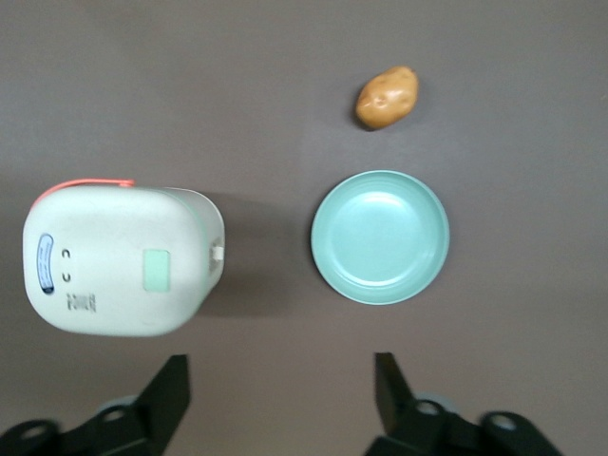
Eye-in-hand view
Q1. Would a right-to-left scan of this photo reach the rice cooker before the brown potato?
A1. no

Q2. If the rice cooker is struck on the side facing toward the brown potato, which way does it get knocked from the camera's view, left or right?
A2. left

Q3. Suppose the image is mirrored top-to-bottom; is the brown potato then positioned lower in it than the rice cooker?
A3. yes

